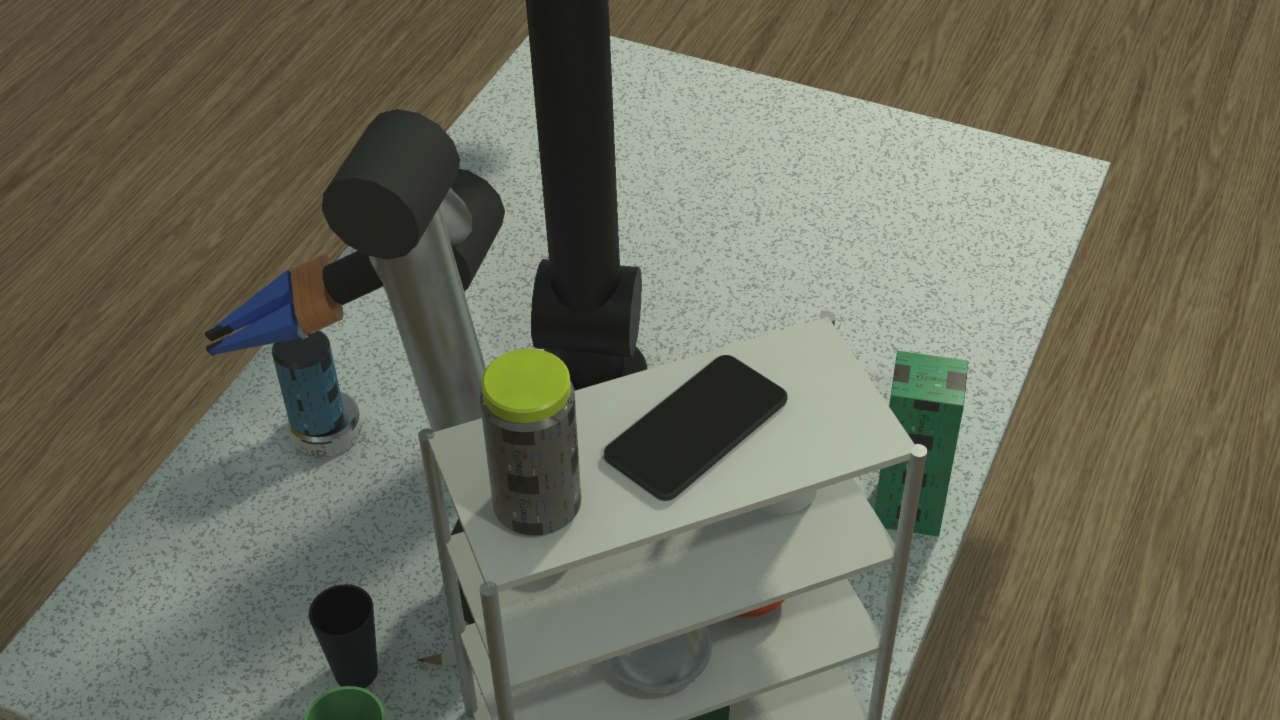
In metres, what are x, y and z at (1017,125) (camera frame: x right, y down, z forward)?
(0.804, -0.500, 3.480)

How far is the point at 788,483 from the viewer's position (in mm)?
1346

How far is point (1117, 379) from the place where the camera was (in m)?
2.961

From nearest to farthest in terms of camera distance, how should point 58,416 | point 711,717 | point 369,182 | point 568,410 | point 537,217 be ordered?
1. point 568,410
2. point 369,182
3. point 711,717
4. point 537,217
5. point 58,416

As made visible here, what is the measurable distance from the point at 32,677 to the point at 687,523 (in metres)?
0.832

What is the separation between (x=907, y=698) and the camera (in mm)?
2503

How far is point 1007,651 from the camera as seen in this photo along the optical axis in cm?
256.0

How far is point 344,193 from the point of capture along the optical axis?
1366mm

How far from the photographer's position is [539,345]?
1.910m

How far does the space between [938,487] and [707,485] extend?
52.6 cm

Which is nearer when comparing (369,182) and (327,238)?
(369,182)

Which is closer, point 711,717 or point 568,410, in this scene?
point 568,410

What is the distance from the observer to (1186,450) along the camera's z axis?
9.323 feet

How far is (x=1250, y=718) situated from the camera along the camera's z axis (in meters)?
2.470

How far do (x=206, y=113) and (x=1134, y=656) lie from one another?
222.2 centimetres

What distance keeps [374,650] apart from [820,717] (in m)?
0.468

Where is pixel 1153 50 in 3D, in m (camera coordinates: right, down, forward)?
(1.151, -0.694, 3.660)
